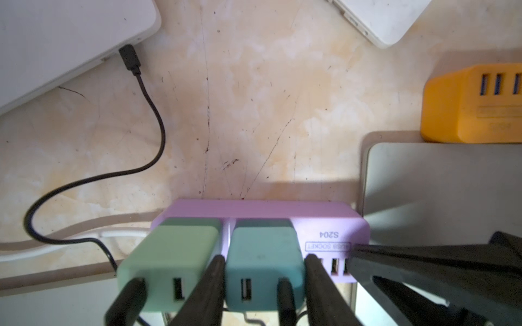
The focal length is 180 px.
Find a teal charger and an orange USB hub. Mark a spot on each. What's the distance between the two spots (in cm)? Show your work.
Teal charger: pixel (265, 257), depth ≈ 9.2 cm
Orange USB hub: pixel (472, 100), depth ≈ 12.2 cm
Offset in the image plane ≈ 16.2 cm
Depth offset = 12.2 − 9.2 = 3.0 cm
Straight-line distance = √(offset in the image plane² + depth offset²) = √(16.2² + 3.0²) = 16.5 cm
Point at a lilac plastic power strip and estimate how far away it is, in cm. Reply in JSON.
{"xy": [330, 226], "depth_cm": 13.2}
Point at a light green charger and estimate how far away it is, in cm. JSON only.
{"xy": [173, 255], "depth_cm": 9.4}
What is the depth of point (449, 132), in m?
0.13
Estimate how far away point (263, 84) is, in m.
0.15
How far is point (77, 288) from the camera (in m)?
0.16
